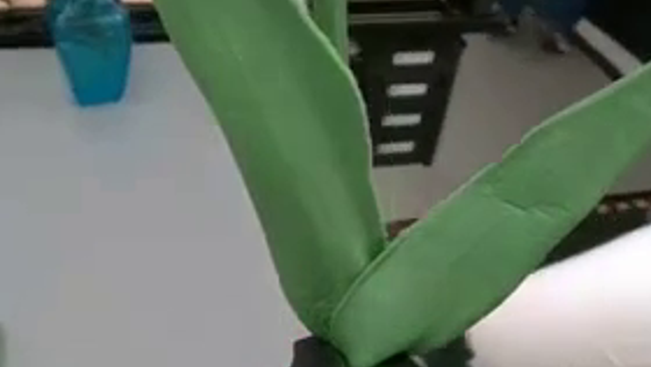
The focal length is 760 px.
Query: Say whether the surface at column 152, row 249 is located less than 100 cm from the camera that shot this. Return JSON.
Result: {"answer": true}
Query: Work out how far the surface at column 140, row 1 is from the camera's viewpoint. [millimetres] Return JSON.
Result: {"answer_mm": 856}
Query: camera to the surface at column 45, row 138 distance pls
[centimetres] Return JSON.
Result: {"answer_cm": 65.5}
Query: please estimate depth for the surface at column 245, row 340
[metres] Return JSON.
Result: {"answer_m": 0.507}
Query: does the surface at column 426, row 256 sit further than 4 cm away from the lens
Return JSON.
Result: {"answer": true}
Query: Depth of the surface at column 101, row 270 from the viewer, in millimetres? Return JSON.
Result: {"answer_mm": 540}
